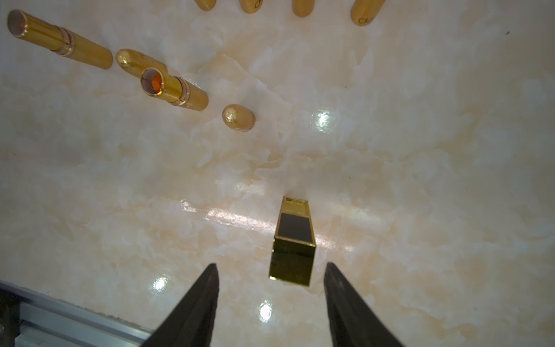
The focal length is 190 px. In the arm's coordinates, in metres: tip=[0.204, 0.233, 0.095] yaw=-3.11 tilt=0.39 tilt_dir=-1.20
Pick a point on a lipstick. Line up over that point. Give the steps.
Lipstick: at (292, 243)
Going straight down, the gripper lands at: (274, 265)
Error right in the picture ≈ 0.009 m
Error up in the picture ≈ 0.013 m
Picture right, in the arm's axes = (cos(yaw), sin(yaw)) = (cos(-3.11), sin(-3.11)) = (-1.000, -0.032)
Picture up, in the arm's axes = (-sin(yaw), cos(yaw)) = (0.032, -1.000)
Move = error right · picture right + error up · picture up = 0.009 · (-1.000, -0.032) + 0.013 · (0.032, -1.000) = (-0.009, -0.013) m
New position = tip + move = (0.204, 0.233) + (-0.009, -0.013) = (0.195, 0.220) m
Distance to move = √((-0.009)² + (-0.013)²) = 0.016 m
Lined up to begin with (within 0.02 m)? 0.016 < 0.02, so yes
